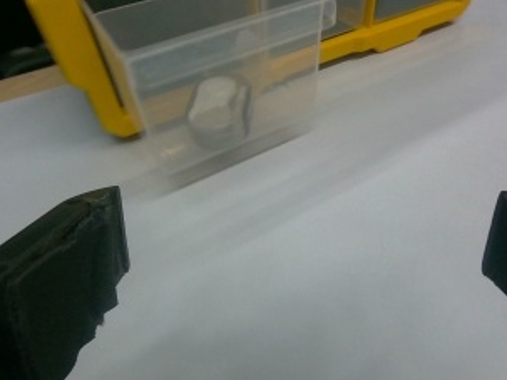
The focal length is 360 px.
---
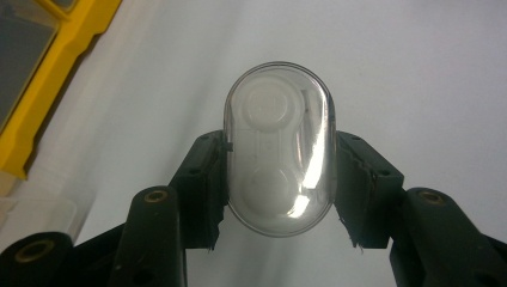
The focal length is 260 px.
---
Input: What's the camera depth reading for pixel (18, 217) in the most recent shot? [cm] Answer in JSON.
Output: {"answer_cm": 20.1}
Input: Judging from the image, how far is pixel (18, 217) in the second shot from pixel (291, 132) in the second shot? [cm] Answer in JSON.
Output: {"answer_cm": 23.8}
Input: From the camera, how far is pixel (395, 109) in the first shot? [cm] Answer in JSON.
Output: {"answer_cm": 29.3}
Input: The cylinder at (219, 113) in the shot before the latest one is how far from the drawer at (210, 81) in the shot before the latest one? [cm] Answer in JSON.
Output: {"answer_cm": 2.3}
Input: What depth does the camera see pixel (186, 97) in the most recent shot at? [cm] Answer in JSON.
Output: {"answer_cm": 20.7}
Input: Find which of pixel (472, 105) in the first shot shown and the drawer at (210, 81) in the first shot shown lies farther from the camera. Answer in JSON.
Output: {"answer": "pixel (472, 105) in the first shot shown"}
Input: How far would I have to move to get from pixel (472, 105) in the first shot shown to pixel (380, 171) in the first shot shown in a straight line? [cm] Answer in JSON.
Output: {"answer_cm": 11.5}
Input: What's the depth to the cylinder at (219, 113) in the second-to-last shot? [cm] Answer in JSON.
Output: {"answer_cm": 21.5}
